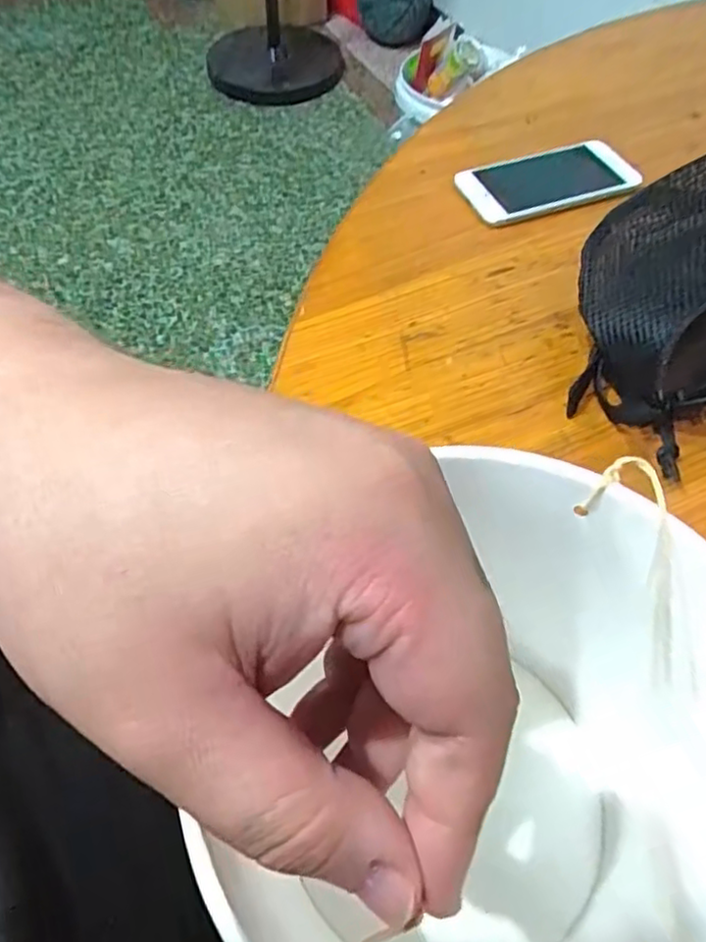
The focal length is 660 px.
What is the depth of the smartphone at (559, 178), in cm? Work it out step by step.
Opposite edges: (466, 202), (627, 162)
Real size parallel to the image plane ≈ 12.4 cm
Size in pixels = √((627 - 466)² + (202 - 162)²) = 166 px
Distance = focal length · real size / size in pixels = 660 · 12.4 / 166 = 49.3 cm
